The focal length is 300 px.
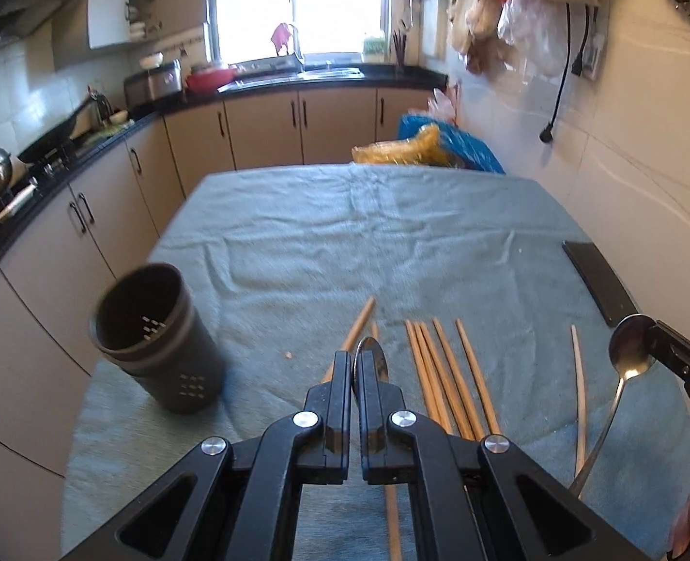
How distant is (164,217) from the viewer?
1329 millimetres

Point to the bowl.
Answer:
[633, 346]

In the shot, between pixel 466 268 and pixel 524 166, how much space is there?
0.62 meters

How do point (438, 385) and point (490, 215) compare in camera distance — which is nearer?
point (438, 385)

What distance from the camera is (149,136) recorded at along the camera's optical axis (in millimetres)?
1079

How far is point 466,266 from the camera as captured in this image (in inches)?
13.34

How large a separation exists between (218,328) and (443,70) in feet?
5.01

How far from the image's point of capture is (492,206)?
445 mm

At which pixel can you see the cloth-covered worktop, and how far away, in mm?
(308, 228), 392 mm

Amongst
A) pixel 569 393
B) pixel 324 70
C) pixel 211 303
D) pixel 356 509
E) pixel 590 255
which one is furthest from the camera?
pixel 324 70

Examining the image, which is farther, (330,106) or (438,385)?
(330,106)

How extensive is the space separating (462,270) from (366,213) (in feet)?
0.53

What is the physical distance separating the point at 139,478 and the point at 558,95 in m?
0.97

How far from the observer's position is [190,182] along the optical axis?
147.2 centimetres

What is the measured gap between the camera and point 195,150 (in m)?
1.33

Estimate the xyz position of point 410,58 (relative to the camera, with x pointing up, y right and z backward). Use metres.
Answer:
(1.380, 0.393, -1.437)

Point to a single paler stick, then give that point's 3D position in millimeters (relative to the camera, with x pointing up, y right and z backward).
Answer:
(579, 394), at (-110, 226, -206)

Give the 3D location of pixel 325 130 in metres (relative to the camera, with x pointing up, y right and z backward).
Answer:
(0.737, -0.102, -1.332)

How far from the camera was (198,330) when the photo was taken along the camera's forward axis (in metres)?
0.19

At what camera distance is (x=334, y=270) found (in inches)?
13.14
